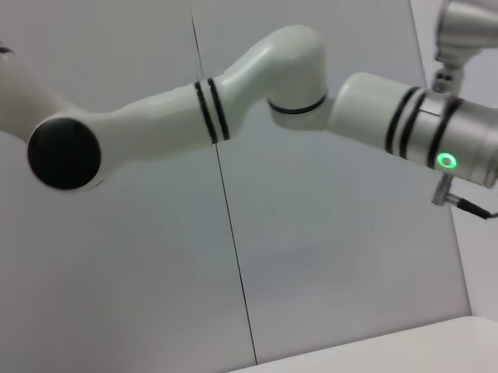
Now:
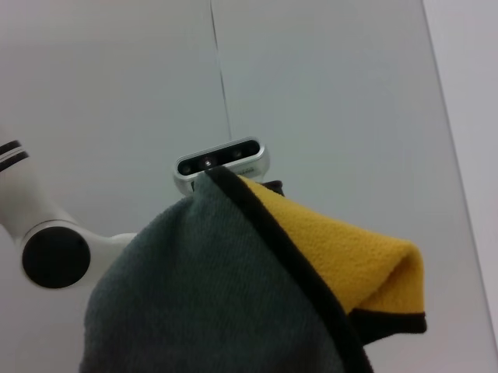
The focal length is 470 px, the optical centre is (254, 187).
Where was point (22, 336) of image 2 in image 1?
[4, 284]
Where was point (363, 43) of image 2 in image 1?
out of view
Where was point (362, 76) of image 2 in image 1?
[332, 13]
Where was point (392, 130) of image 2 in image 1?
[363, 68]
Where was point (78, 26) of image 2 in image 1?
out of view
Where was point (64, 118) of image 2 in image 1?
[28, 63]
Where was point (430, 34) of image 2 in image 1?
out of view
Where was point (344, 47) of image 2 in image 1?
out of view
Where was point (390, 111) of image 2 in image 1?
[361, 49]
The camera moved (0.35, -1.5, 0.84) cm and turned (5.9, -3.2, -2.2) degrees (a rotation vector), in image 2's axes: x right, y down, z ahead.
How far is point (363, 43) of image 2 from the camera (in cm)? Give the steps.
Match in image 1: out of view, so can't triangulate
Estimated depth ~ 83.7 cm
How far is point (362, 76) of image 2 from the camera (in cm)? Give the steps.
Match in image 1: (332, 13)
Lens distortion: small
With the camera's turn undone = (332, 13) rotated by (-5.9, 3.2, 2.2) degrees = (362, 68)
Disparity in y = 68 - 76 = -8 px, too small to triangulate
Estimated depth ~ 82.7 cm
